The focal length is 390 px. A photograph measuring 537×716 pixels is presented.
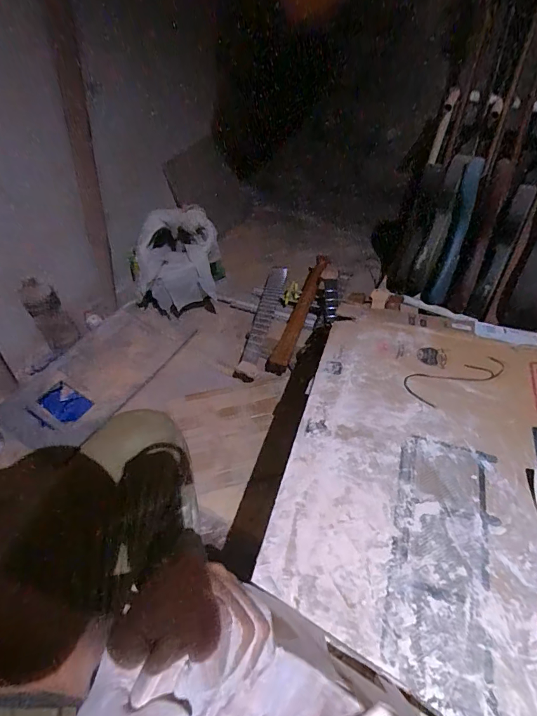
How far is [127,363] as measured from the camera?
128.3 centimetres

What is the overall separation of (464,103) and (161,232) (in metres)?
0.971

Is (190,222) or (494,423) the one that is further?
(190,222)

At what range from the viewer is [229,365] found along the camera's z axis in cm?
130.6

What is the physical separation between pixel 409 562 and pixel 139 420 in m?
0.434

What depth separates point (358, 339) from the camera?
2.811 feet

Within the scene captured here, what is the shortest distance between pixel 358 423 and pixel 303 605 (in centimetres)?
30.8

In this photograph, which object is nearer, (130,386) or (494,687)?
(494,687)

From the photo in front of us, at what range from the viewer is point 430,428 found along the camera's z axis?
70.6cm

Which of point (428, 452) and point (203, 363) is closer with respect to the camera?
point (428, 452)

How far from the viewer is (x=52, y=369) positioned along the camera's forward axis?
4.004 feet

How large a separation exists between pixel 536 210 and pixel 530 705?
1171 millimetres

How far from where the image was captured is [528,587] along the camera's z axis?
53.7 centimetres

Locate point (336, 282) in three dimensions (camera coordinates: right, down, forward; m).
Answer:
(0.238, -0.264, 1.361)

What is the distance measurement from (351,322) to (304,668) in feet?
2.373

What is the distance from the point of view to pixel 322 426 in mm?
714

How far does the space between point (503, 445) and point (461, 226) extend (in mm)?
799

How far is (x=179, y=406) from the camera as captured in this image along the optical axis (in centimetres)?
120.6

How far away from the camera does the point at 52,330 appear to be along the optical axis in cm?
126.6

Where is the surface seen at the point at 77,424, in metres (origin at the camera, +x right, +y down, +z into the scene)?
(-0.562, 0.197, 1.153)

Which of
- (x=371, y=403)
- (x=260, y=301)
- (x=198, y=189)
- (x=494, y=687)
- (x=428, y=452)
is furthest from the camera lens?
(x=260, y=301)

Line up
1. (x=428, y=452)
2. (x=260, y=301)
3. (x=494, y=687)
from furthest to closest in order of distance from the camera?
(x=260, y=301)
(x=428, y=452)
(x=494, y=687)

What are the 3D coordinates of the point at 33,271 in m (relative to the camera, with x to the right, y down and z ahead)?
(-0.698, -0.258, 1.164)
